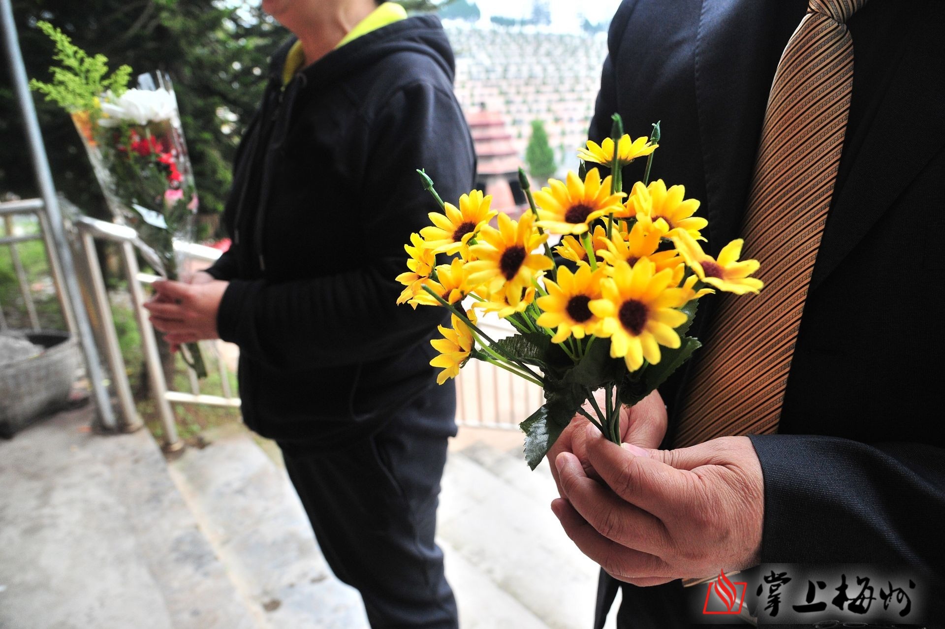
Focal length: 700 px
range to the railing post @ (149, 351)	216 cm
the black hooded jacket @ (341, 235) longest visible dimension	66 cm
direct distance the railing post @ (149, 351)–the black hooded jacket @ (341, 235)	135 cm
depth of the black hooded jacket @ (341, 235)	110 cm
